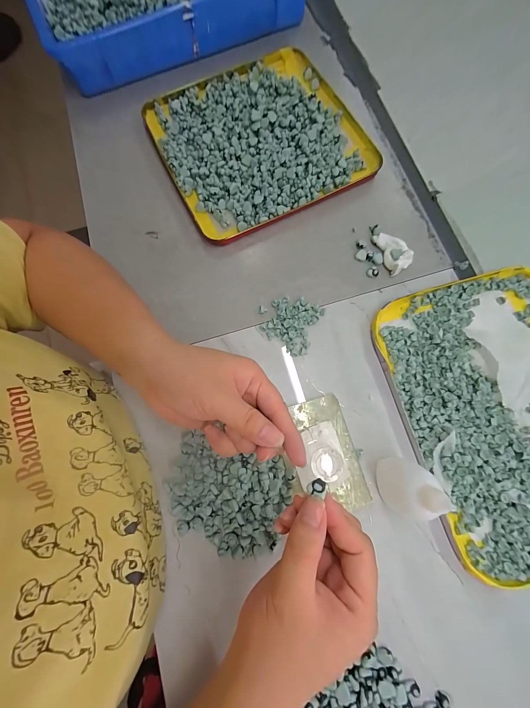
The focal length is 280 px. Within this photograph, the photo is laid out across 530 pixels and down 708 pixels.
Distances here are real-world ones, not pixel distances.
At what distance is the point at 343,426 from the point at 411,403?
0.071 meters

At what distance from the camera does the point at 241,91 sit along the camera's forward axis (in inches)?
14.85

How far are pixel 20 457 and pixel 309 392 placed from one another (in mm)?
237

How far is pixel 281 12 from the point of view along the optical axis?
0.409 metres

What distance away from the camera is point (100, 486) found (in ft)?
0.699

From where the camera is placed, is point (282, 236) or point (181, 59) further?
point (181, 59)

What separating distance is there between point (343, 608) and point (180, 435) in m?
0.191

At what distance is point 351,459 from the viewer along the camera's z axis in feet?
0.880

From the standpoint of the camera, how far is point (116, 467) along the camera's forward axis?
22.2cm

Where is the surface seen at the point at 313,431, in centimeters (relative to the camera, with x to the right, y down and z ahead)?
(4.7, 7.6, 27.4)

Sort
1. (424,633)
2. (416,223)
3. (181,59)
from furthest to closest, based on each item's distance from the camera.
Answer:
(181,59)
(416,223)
(424,633)

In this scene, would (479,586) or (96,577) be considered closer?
(96,577)

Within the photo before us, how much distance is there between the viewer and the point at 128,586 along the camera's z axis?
7.69 inches

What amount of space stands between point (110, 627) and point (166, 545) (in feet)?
0.244

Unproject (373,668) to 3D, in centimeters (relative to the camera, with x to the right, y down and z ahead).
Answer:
(8.8, 25.4, 22.6)

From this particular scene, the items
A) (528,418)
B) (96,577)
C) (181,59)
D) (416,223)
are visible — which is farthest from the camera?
(181,59)

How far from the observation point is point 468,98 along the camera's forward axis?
1.861 ft

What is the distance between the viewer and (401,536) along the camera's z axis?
0.838 ft

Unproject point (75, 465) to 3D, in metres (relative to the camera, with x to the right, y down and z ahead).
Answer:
(-0.143, 0.085, 0.211)

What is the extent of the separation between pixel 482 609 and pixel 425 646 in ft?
0.191

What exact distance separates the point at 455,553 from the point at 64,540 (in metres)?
0.317

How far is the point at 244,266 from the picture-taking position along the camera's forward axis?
0.325 meters

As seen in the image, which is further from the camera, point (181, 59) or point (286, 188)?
point (181, 59)
